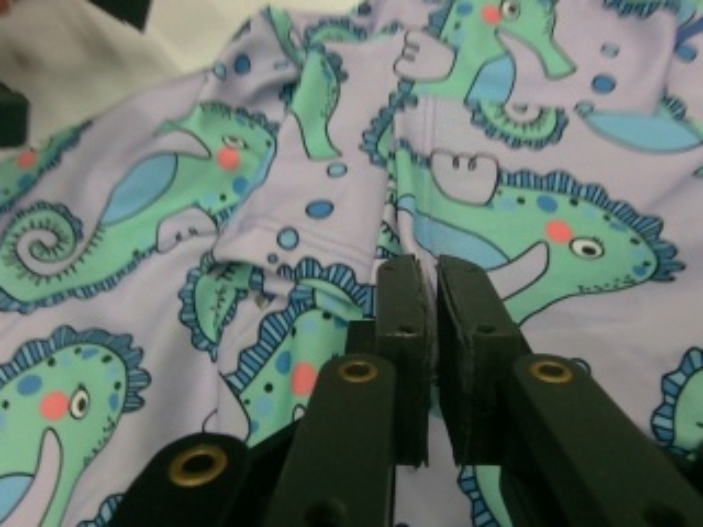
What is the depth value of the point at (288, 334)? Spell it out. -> Fourteen centimetres.
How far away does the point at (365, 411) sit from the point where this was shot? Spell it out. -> Six centimetres.
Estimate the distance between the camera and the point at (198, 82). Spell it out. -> Nineteen centimetres.
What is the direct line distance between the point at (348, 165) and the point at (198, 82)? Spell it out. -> Seven centimetres.
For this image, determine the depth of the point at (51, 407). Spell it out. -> Fourteen centimetres.
